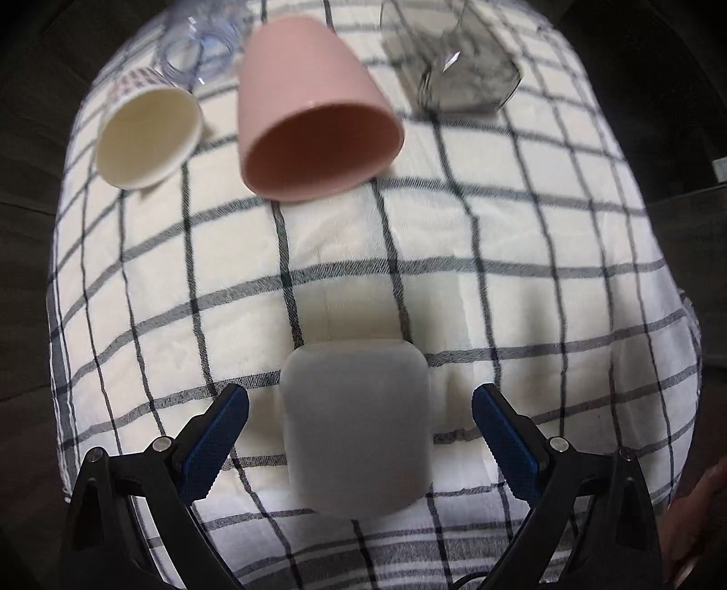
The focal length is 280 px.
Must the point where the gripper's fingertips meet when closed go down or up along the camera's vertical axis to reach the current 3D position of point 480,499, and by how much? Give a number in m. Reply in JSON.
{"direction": "down", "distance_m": 0.108}

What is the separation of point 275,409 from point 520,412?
6.21 inches

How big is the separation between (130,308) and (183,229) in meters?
0.070

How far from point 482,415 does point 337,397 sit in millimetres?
62

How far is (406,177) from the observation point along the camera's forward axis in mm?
148

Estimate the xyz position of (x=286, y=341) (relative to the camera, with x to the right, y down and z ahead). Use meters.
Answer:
(-0.041, 0.019, 0.149)

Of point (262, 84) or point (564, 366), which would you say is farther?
point (564, 366)

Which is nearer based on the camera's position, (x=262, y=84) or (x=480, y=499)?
(x=262, y=84)

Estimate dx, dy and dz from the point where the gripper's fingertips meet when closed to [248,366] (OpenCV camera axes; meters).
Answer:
(-0.065, -0.001, 0.019)

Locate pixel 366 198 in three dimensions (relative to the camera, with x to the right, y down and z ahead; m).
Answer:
(0.003, -0.061, 0.146)

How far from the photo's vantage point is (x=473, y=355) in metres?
0.152

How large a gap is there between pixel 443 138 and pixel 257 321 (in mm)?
160

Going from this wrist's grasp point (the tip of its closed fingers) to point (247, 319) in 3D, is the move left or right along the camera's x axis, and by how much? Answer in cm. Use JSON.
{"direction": "left", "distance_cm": 6.3}

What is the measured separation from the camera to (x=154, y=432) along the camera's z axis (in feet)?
0.488

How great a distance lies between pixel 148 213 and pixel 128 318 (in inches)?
2.94

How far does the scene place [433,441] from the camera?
15.5cm

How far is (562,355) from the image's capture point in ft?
0.507

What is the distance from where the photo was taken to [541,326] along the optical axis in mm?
153

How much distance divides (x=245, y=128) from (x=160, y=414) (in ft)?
0.608

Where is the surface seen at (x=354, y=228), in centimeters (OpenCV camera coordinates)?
(-0.4, -4.3, 14.7)

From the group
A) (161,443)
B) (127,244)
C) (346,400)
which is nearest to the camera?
(161,443)

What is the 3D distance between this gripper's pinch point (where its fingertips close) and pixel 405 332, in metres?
0.038

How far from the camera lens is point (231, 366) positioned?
0.489 ft

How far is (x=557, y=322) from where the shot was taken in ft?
0.504

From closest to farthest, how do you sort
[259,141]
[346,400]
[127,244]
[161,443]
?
[161,443]
[259,141]
[346,400]
[127,244]

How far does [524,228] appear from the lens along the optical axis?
0.495ft

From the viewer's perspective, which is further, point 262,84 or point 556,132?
point 556,132
